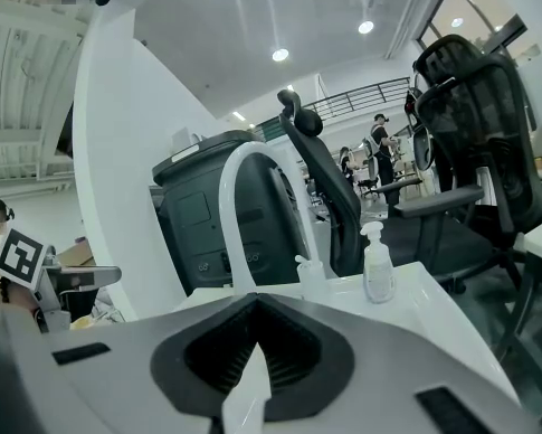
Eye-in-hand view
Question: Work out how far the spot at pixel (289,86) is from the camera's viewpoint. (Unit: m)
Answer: Maybe 4.933 meters.

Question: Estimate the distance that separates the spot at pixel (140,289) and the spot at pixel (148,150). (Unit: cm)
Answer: 169.7 centimeters

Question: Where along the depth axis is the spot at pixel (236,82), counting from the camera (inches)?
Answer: It's roughly 169.8 inches from the lens.

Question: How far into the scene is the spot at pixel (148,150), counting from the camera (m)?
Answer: 1.530 meters, roughly.

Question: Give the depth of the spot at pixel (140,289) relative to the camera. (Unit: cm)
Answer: The depth is 49.7 centimeters.

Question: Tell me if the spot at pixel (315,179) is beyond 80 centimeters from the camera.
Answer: no

